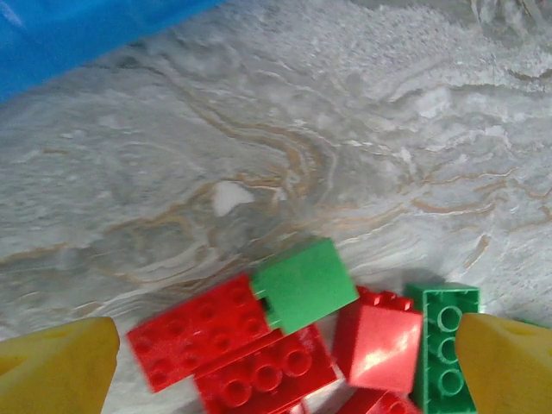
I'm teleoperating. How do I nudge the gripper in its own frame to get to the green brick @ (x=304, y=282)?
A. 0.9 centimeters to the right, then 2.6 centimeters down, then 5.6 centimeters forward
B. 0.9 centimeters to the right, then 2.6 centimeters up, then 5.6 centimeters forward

A

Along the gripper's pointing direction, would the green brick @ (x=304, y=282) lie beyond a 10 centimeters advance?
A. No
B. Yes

A

